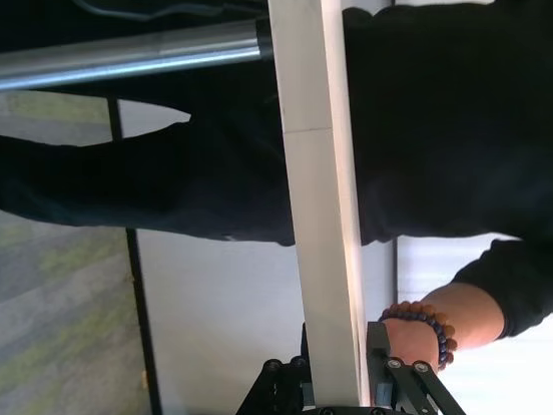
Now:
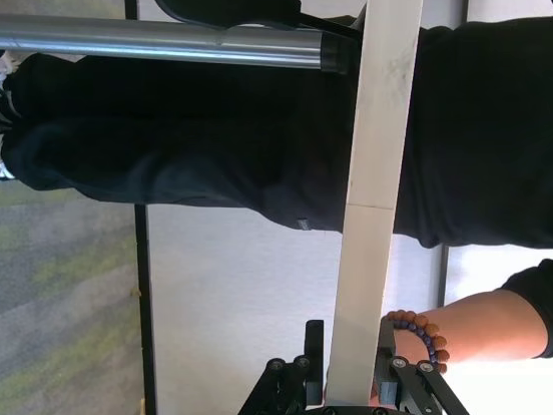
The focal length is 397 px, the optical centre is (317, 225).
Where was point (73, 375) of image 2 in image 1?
[81, 350]
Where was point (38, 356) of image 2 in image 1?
[49, 333]
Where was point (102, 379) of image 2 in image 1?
[106, 354]
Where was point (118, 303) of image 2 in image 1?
[114, 287]
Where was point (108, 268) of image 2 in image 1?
[102, 257]
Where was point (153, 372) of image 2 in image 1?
[151, 348]
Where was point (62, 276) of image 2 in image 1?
[63, 264]
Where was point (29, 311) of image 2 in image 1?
[38, 295]
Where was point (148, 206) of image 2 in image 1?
hidden
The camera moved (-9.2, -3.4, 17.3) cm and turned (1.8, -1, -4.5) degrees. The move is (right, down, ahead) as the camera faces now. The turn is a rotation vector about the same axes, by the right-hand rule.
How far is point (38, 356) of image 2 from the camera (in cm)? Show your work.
Same point in image 1: (49, 333)
Lens distortion: small
Without the rotation = (49, 333) rotated by (-1.8, 1, 4.5) degrees = (49, 324)
Parallax in y = 324 − 356 = -32 px
Pixels from centre = 324 − 225 = 99 px
Depth = (focal length × move down − pixels from centre × move ahead) ÷ parallax = (397 × (-3.4) − 99 × 17.3) ÷ (-32) = (-1349.8 − 1712.7) ÷ (-32) = -3062.5 ÷ (-32) = 95.7 cm
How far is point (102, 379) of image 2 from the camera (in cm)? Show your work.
Same point in image 1: (106, 354)
Lens distortion: small
Without the rotation = (106, 354) rotated by (-1.8, 1, 4.5) degrees = (103, 350)
Parallax in y = 350 − 379 = -29 px
Pixels from centre = 350 − 225 = 125 px
Depth = (focal length × move down − pixels from centre × move ahead) ÷ parallax = (397 × (-3.4) − 125 × 17.3) ÷ (-29) = (-1349.8 − 2162.5) ÷ (-29) = -3512.3 ÷ (-29) = 121.1 cm
